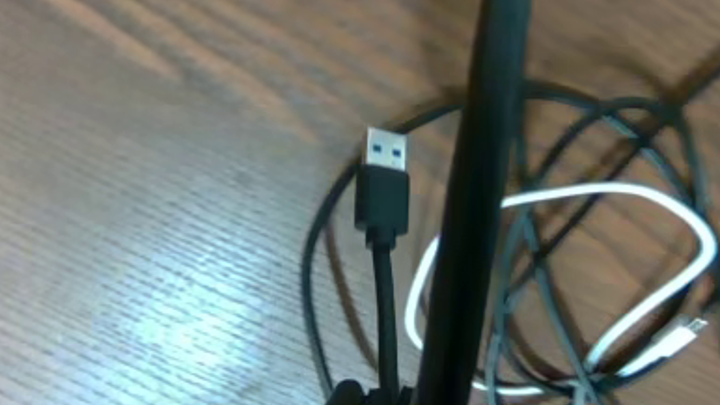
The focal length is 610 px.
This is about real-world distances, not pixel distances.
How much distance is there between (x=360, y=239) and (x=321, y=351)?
52mm

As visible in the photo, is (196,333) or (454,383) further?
(196,333)

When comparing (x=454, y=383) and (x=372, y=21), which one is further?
(x=372, y=21)

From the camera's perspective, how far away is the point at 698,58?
240mm

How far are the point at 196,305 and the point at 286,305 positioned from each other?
3.7cm

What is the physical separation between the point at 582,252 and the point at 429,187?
72mm

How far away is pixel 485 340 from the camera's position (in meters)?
0.261

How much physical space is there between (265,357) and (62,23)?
0.513ft

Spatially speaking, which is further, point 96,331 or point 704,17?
point 96,331

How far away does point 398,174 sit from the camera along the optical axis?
0.789 feet

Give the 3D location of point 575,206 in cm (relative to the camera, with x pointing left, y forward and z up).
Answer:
(-9.1, 25.1, -0.2)

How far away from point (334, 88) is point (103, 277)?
0.124m

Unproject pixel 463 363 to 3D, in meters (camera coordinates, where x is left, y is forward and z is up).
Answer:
(-0.011, 0.066, -0.018)

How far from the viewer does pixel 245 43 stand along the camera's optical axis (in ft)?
0.787

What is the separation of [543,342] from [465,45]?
0.132 meters

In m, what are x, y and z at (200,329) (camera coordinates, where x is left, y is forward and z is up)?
(0.067, 0.261, -0.054)

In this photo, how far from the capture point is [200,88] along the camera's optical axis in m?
0.243

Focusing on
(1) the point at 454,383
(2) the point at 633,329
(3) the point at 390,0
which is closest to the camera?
(1) the point at 454,383

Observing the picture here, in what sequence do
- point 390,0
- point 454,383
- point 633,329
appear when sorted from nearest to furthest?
point 454,383 < point 390,0 < point 633,329

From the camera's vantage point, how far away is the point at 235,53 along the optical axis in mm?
241

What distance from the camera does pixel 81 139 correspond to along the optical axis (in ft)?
0.810

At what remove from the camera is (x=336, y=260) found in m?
0.255

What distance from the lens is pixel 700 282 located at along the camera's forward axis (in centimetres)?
25.7
